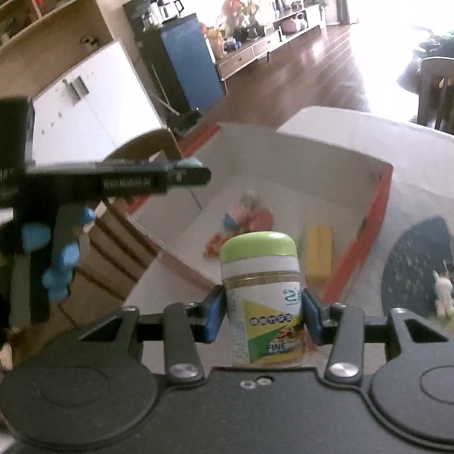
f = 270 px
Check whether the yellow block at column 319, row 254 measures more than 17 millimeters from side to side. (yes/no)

Yes

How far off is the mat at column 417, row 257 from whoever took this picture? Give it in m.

Estimated at 0.320 meters.

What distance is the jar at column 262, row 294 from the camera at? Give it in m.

I'd estimate 0.118 meters.

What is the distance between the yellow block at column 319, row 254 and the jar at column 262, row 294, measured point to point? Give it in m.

Roughly 0.207 meters.

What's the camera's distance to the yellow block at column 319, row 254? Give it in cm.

31.5 centimeters.

